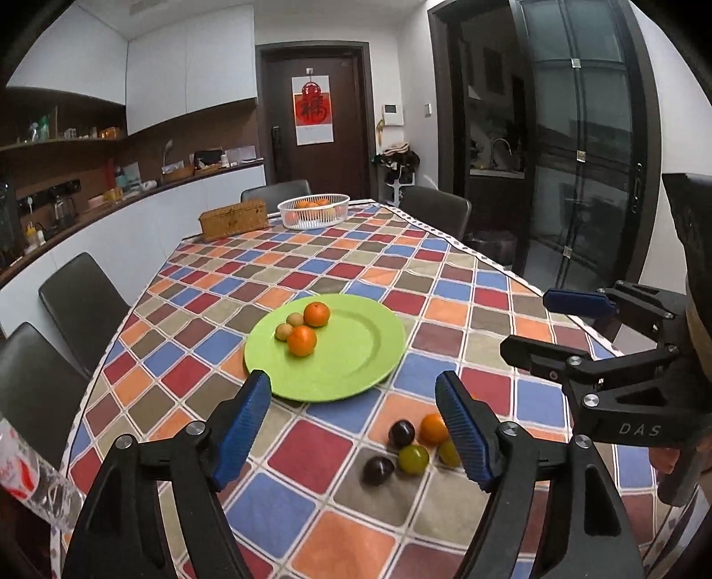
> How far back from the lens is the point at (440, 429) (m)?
Roughly 0.235 m from the viewpoint.
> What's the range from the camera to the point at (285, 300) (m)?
The point at (285, 300) sits about 0.502 m away.
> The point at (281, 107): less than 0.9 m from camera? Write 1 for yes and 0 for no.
0
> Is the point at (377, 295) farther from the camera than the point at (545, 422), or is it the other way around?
The point at (377, 295) is the more distant one.
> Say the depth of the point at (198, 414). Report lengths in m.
Around 0.284 m.
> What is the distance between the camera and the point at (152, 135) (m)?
1.424 m or so.
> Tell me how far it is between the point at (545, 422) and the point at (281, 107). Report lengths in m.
Somewhere around 2.627 m.
